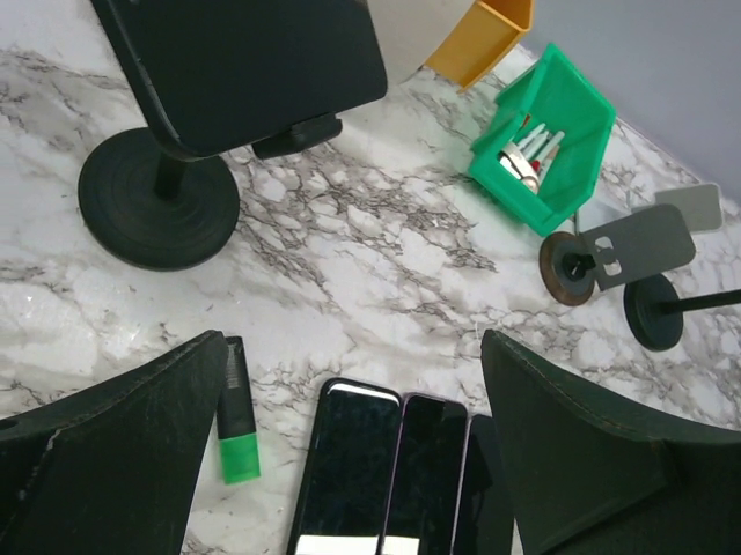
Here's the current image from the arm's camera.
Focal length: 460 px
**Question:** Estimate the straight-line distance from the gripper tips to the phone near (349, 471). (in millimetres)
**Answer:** 253 millimetres

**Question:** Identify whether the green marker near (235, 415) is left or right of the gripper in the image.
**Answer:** left

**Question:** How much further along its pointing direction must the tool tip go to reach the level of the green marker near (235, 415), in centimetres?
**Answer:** 5.6 centimetres

